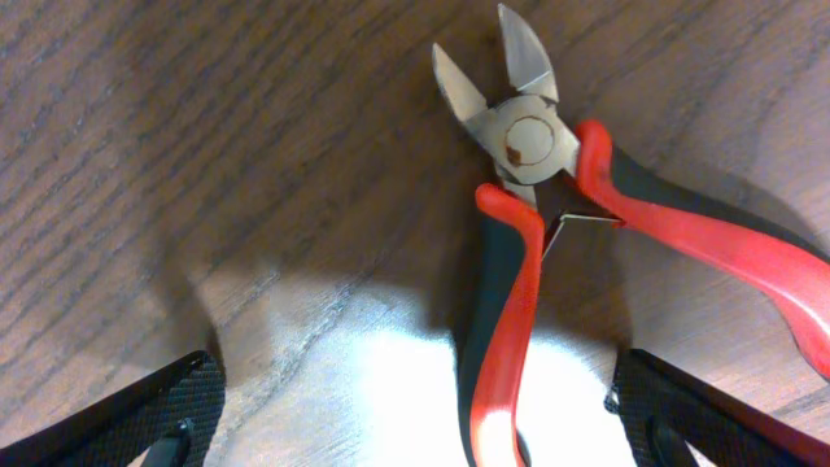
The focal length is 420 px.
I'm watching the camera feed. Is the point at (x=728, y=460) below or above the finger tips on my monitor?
below
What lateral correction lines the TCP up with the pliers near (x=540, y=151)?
2.2 centimeters right
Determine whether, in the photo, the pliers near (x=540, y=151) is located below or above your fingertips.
above
